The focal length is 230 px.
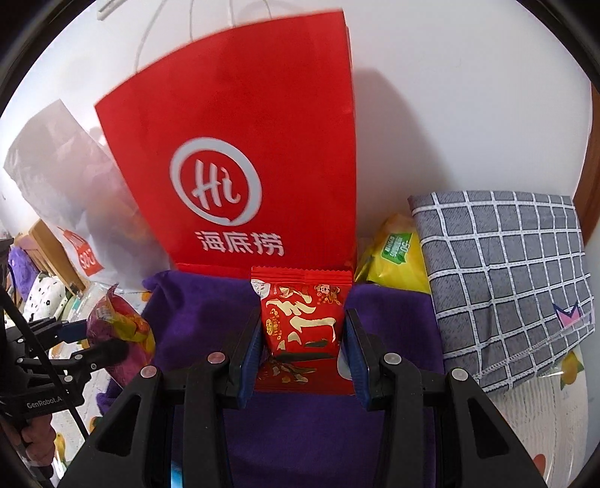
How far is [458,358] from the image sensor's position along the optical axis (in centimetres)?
15.7

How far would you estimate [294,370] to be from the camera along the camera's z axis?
0.326ft

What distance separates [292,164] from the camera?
15.0cm

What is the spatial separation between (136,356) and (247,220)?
15.3 centimetres

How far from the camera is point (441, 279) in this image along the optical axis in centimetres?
19.5

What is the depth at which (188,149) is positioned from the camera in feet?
0.481

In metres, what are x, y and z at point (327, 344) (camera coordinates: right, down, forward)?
(0.010, 0.039, 0.095)

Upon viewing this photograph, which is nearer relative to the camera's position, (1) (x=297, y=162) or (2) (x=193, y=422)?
(2) (x=193, y=422)

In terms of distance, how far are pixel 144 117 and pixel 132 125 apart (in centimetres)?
1.7

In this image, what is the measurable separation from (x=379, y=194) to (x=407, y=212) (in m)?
0.049

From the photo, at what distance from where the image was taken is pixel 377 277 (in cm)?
23.4

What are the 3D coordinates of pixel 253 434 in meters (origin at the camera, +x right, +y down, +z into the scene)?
(-0.047, 0.163, 0.160)

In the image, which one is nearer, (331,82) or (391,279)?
(331,82)

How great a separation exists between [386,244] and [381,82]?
7.36 inches

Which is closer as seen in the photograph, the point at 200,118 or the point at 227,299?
the point at 200,118

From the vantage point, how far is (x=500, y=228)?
203mm

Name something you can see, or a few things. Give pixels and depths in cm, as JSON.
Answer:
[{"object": "red snack packet", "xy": [302, 315], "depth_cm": 10.0}]

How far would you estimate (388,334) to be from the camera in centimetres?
20.5
